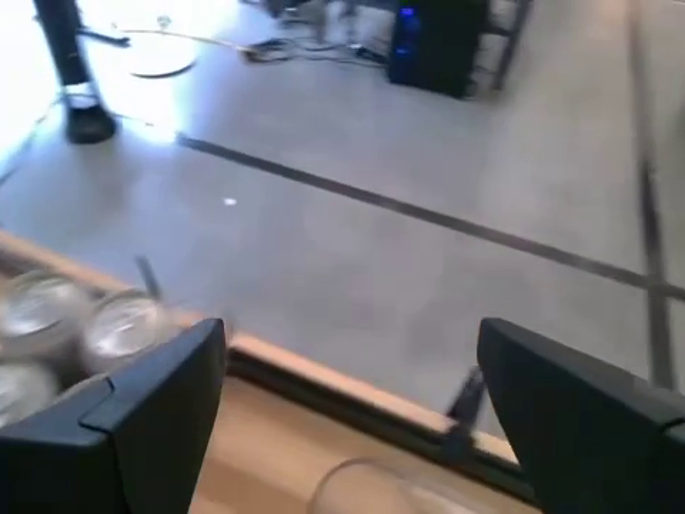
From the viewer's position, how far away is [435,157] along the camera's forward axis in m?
2.174

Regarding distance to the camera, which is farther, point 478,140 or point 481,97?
point 481,97

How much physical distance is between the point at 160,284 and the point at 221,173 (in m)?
0.638

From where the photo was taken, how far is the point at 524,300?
1638 millimetres

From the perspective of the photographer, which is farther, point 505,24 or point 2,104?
point 505,24

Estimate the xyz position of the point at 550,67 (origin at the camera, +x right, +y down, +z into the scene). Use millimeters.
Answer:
(1274, -1165, 2921)

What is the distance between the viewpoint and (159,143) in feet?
6.804

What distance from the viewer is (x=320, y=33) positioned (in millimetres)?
2961

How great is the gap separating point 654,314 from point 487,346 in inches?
73.31

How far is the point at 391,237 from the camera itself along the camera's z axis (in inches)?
70.56

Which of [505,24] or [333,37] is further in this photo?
[333,37]

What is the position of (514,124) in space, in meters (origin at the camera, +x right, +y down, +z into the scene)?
(0.881, -0.679, 2.436)

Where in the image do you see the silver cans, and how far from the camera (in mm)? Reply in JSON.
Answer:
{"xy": [49, 343], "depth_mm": 288}

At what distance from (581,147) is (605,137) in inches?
7.49

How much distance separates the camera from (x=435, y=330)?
1516 millimetres

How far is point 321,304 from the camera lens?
1.539 metres

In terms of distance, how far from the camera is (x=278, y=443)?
377 mm

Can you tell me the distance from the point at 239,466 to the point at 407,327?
1.185 m
